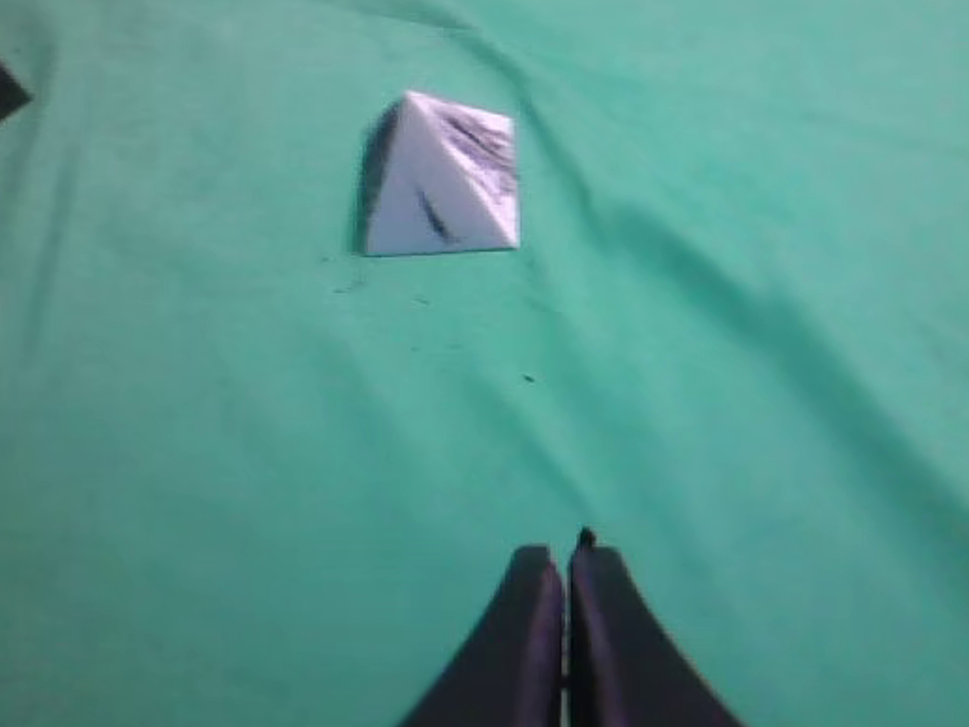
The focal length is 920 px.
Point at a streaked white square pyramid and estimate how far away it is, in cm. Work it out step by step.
Pixel: (451, 194)
Edge pixels: (443, 100), (443, 252)
Size in the image = 252 - 100 = 152 px
Physical size ≈ 5.8 cm
Depth = focal length · physical size / size in the image = 920 · 5.8 / 152 = 35.1 cm
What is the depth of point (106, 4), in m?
0.417
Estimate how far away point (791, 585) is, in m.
0.310
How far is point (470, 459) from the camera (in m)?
0.330
